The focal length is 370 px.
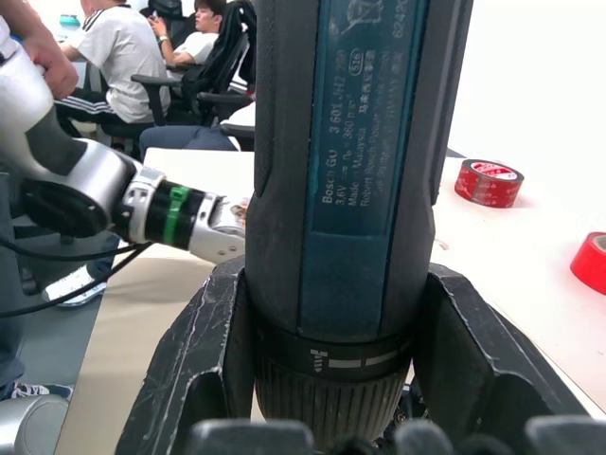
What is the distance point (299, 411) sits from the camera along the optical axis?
0.079 metres

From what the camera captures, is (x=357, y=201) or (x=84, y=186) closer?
(x=357, y=201)

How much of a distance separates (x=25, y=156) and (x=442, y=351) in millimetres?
302

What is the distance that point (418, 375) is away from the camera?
0.081 m

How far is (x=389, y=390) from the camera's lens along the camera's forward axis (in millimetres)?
79

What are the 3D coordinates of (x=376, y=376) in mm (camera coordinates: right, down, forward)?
(14, 30, 74)

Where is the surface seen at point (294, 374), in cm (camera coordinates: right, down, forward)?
(-0.2, 3.0, 7.5)

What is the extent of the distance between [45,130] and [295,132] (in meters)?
0.275

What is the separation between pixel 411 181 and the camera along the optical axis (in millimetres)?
62

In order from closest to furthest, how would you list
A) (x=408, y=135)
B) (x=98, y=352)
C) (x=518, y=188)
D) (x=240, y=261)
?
(x=408, y=135)
(x=240, y=261)
(x=98, y=352)
(x=518, y=188)

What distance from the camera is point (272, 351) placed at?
7.6 centimetres

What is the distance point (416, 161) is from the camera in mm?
61

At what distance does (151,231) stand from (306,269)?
0.281 metres

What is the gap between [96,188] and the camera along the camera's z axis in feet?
0.940

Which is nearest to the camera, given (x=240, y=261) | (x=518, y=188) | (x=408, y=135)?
(x=408, y=135)

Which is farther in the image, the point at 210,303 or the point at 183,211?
the point at 183,211

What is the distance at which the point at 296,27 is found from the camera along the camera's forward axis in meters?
0.058

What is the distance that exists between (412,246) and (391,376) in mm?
29

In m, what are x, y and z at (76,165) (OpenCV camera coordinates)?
(-0.176, -0.046, 0.284)

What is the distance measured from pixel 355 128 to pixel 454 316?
3.7 cm

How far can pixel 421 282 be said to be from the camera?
7.3cm

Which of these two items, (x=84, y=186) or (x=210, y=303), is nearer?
(x=210, y=303)
